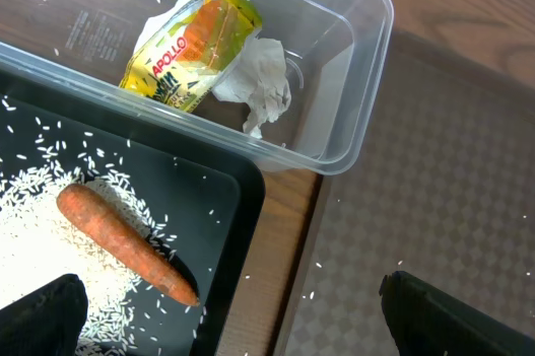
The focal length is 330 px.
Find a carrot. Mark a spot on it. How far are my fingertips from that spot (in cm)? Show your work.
Where the fingertips would meet: pixel (228, 290), depth: about 9.5 cm
Carrot: pixel (85, 209), depth: about 22.6 cm
Ahead = object depth - fingertip depth = 22.6 - 9.5 = 13.1 cm
Right of the fingertips: about -10.0 cm
Down from the fingertips: about -0.9 cm
Distance = sqrt(ahead^2 + right^2 + down^2) = sqrt(13.1^2 + (-10.0)^2 + (-0.9)^2) = 16.5 cm
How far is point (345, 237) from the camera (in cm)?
29.1
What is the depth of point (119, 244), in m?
0.233
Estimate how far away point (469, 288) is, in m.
0.308
